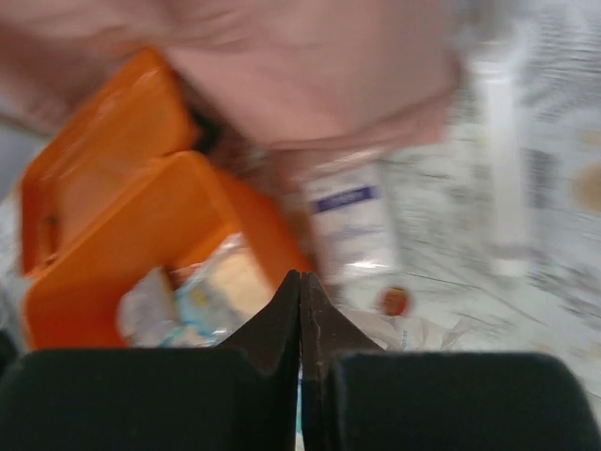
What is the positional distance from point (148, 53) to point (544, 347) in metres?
0.426

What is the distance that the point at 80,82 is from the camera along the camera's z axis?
1.584ft

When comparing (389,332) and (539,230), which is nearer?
(539,230)

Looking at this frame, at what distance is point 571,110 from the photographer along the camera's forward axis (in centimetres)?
31.8

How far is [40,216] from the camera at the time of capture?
1.387 ft

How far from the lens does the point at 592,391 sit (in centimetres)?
27.7

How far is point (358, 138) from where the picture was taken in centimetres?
33.8

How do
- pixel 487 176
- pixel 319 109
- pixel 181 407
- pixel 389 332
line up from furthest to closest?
pixel 389 332
pixel 487 176
pixel 319 109
pixel 181 407

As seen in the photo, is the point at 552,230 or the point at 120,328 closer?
the point at 552,230

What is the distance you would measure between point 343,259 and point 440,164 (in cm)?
11.8

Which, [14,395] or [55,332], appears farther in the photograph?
[55,332]

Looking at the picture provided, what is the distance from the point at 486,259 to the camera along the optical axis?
0.321 metres

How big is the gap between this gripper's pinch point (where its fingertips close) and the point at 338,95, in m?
0.147

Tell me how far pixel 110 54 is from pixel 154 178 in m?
0.162

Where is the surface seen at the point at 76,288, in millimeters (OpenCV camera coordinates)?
(-209, 59, 378)

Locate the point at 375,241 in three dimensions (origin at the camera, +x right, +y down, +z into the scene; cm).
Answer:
(6.2, 1.4, 33.8)

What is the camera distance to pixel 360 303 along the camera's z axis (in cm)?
35.6

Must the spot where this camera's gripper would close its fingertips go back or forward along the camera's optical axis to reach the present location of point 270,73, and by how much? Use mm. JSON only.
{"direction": "forward", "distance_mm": 153}

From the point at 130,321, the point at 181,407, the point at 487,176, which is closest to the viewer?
the point at 181,407

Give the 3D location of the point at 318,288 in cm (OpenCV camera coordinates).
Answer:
(0.5, 1.9, 12.1)

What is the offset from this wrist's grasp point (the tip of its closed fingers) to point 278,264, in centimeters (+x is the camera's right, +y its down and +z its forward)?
(-1.7, 0.9, 14.9)

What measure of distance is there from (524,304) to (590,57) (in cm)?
20.4

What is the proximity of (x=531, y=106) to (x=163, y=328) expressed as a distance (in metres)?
0.384

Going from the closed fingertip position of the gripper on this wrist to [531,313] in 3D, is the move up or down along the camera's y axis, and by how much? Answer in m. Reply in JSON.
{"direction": "down", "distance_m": 0.046}

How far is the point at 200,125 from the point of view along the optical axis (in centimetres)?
41.4

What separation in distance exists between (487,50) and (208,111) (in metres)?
0.262

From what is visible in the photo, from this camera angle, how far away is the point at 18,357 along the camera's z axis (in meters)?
0.519
